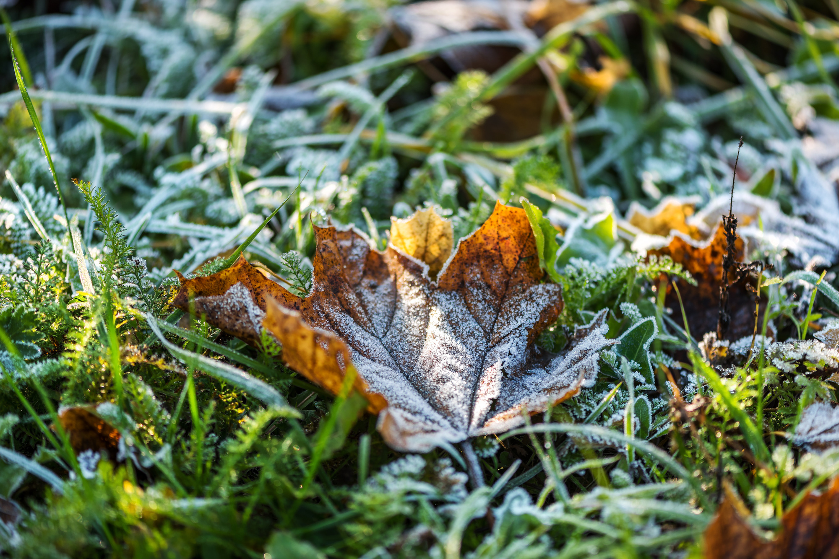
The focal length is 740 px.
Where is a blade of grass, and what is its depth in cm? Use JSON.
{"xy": [619, 440], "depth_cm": 17.6}
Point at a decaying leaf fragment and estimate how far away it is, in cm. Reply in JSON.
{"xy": [433, 331], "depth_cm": 20.6}
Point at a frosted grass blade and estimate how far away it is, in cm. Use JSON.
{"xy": [34, 119], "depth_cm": 19.7}
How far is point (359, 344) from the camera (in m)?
0.201
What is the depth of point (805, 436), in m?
0.184
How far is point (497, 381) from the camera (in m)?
0.196
